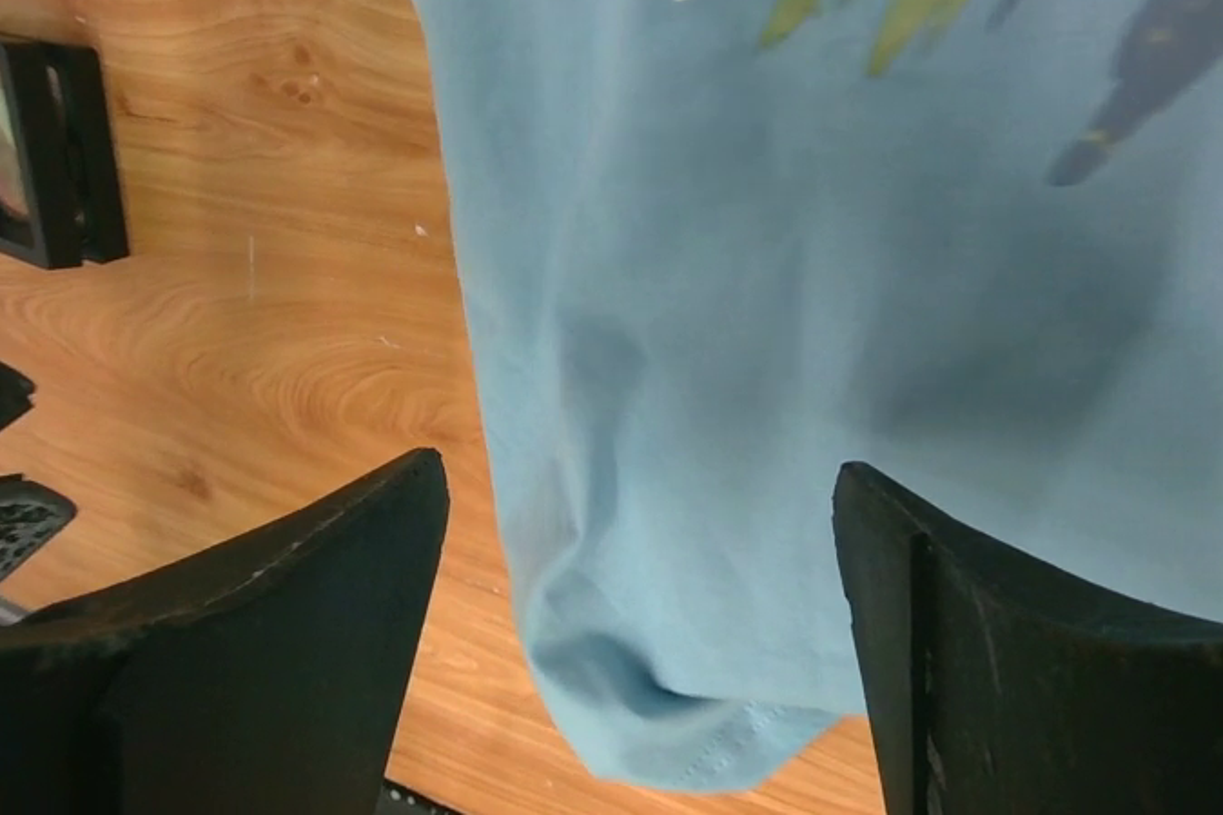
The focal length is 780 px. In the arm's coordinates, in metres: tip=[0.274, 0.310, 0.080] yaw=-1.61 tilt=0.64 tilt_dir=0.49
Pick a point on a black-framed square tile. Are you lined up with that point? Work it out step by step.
Black-framed square tile: pixel (4, 93)
Where the gripper would land if lowered vertically: (680, 423)
Error right in the picture ~ -0.220 m
Error up in the picture ~ 0.072 m
Picture right, in the arm's axes = (cos(yaw), sin(yaw)) = (cos(-1.61), sin(-1.61)) = (-0.039, -0.999)
Picture up, in the arm's axes = (-sin(yaw), cos(yaw)) = (0.999, -0.039)
Move = error right * picture right + error up * picture up = -0.220 * (-0.039, -0.999) + 0.072 * (0.999, -0.039) = (0.081, 0.217) m
New position = tip + move = (0.274, 0.310) + (0.081, 0.217) = (0.355, 0.527) m
Distance to move = sqrt(0.081**2 + 0.217**2) = 0.232 m
Lined up (within 0.02 m)? 0.232 >= 0.02, so no
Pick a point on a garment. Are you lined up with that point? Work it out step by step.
Garment: pixel (966, 215)
Where the gripper would land if lowered vertically: (680, 423)
Error right in the picture ~ 0.054 m
Error up in the picture ~ 0.050 m
Picture right, in the arm's axes = (cos(yaw), sin(yaw)) = (cos(-1.61), sin(-1.61)) = (-0.039, -0.999)
Picture up, in the arm's axes = (-sin(yaw), cos(yaw)) = (0.999, -0.039)
Move = error right * picture right + error up * picture up = 0.054 * (-0.039, -0.999) + 0.050 * (0.999, -0.039) = (0.048, -0.056) m
New position = tip + move = (0.274, 0.310) + (0.048, -0.056) = (0.322, 0.254) m
Distance to move = sqrt(0.048**2 + (-0.056)**2) = 0.074 m
Lined up (within 0.02 m)? 0.074 >= 0.02, so no
